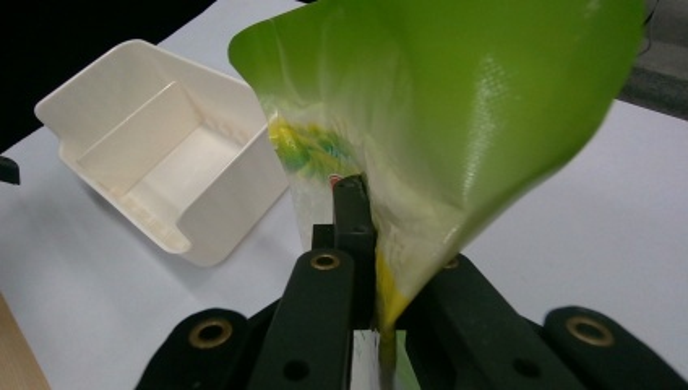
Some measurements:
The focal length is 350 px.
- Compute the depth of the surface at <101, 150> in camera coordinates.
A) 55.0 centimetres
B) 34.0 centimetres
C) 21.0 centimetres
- B
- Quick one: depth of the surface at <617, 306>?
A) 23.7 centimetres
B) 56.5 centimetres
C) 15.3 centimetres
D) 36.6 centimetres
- A
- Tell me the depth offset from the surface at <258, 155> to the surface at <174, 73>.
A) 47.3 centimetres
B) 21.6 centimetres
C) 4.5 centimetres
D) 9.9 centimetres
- D
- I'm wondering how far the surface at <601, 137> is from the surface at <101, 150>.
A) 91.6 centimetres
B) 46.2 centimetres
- B
